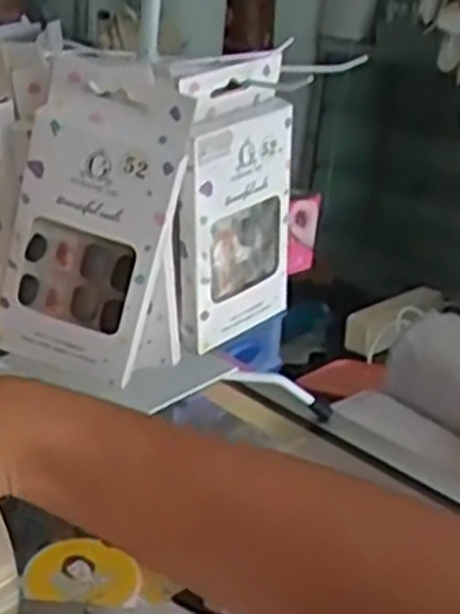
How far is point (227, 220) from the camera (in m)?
0.454
